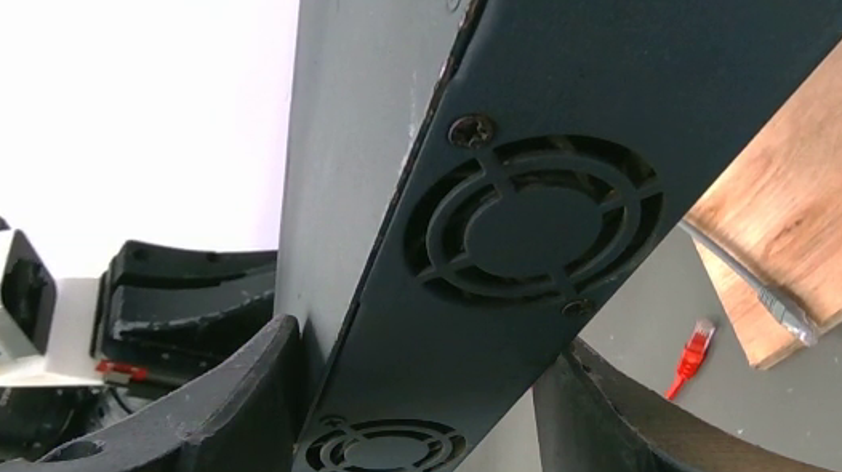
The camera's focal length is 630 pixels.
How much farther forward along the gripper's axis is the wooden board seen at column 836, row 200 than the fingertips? Around 0.162m.
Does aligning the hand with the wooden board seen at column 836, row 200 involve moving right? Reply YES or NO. YES.
